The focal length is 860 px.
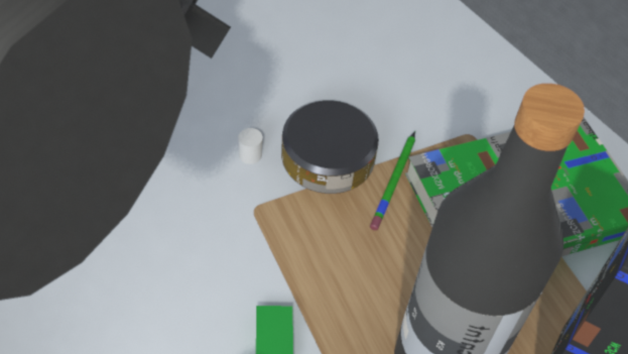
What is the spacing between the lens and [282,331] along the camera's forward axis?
0.662m

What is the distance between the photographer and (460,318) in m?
0.539

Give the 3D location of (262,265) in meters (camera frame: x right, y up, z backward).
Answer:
(-0.043, -0.073, -0.711)

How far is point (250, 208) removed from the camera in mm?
743

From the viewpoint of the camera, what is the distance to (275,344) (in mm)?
655

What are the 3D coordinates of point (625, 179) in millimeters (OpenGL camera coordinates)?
(268, -1, -753)

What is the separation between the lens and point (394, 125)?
31.79 inches

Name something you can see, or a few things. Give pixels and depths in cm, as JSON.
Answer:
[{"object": "block", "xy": [274, 336], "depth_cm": 65.9}, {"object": "pen", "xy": [392, 183], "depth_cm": 75.6}, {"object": "bottle", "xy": [488, 257], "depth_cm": 49.0}, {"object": "can", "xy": [329, 146], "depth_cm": 74.1}]

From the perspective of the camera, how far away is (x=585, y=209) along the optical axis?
732 mm

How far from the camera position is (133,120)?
0.841 ft

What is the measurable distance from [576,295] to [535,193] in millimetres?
282

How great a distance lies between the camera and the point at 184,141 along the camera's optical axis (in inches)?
30.77

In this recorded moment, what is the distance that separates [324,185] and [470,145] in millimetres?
136

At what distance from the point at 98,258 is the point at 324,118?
0.229 m
